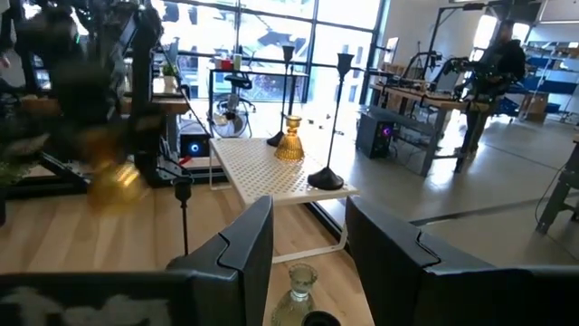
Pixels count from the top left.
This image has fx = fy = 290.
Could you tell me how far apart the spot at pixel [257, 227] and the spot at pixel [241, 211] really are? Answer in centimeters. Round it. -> Somewhere around 63 centimeters.
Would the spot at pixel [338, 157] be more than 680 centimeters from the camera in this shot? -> no
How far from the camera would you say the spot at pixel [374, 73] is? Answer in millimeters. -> 4382 millimeters.
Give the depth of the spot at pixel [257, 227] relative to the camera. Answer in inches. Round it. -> It's 3 inches away.
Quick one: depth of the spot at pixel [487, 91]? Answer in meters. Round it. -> Around 3.32 meters.
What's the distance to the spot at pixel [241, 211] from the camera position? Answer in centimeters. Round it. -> It's about 69 centimeters away.
